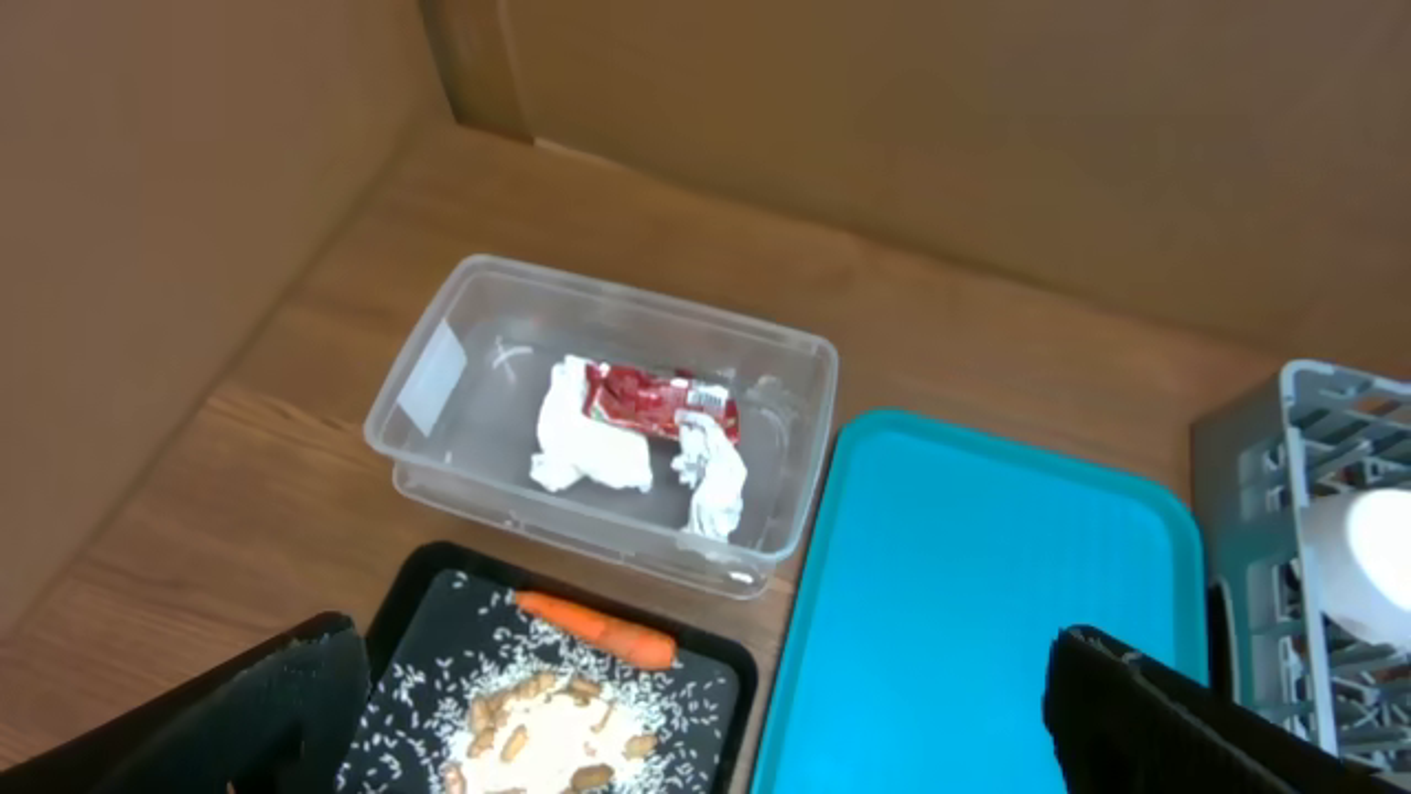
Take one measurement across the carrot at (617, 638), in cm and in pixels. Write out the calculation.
Actual size: about 12.2 cm
Edges: (518, 605), (673, 658)
Size in pixels = sqrt((673 - 518)^2 + (658 - 605)^2) = 164 px
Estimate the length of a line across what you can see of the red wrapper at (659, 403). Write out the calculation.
Actual size: about 12.1 cm
Edges: (590, 394), (736, 414)
Size in pixels = sqrt((736 - 590)^2 + (414 - 394)^2) = 147 px
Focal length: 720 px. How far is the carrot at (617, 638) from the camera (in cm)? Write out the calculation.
Depth = focal length * actual size / size in pixels = 720 * 12.2 / 164 = 53.6 cm
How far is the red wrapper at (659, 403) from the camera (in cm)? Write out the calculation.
Depth = focal length * actual size / size in pixels = 720 * 12.1 / 147 = 59.3 cm
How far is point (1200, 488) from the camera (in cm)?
61.0
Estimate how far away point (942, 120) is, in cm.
60.8
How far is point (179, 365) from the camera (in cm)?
59.2
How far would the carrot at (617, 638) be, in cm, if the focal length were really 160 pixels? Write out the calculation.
Depth = focal length * actual size / size in pixels = 160 * 12.2 / 164 = 11.9 cm
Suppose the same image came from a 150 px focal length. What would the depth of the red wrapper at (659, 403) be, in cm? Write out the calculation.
Depth = focal length * actual size / size in pixels = 150 * 12.1 / 147 = 12.3 cm
